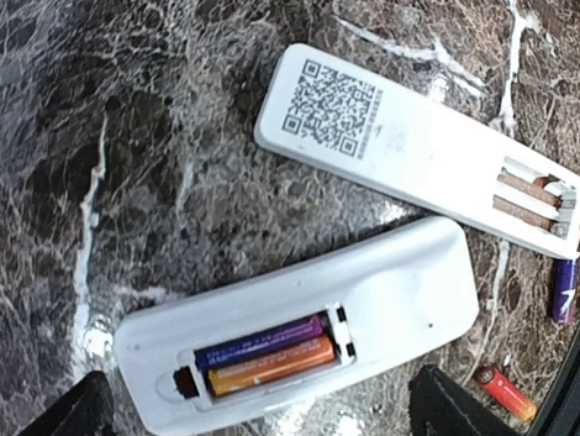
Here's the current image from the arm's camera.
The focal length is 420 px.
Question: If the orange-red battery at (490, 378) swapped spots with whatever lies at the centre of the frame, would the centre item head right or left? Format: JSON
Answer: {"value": "right"}

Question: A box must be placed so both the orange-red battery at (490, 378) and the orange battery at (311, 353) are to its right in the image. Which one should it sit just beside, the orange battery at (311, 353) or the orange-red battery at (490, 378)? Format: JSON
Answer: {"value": "the orange battery"}

